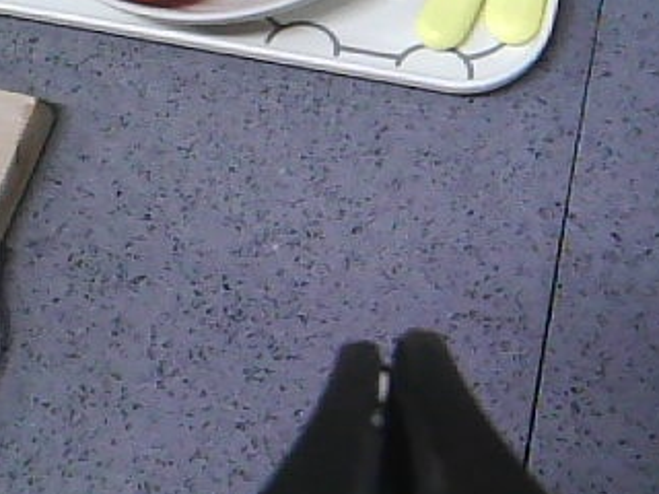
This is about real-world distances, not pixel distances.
So how far is the spot at pixel (x=153, y=427) from the spot at pixel (x=38, y=336)?
=> 5.9 centimeters
How far is the spot at pixel (x=9, y=268) from the spot at pixel (x=561, y=313)?
=> 21.1 centimeters
What's the z-distance of the spot at pixel (x=38, y=336) from the camera?
=> 39.4 centimeters
Is the gap between the camera and the spot at pixel (x=318, y=429) smaller than 5 centimeters?
=> No
depth from camera for the spot at pixel (x=561, y=313)
=> 36.2 centimeters
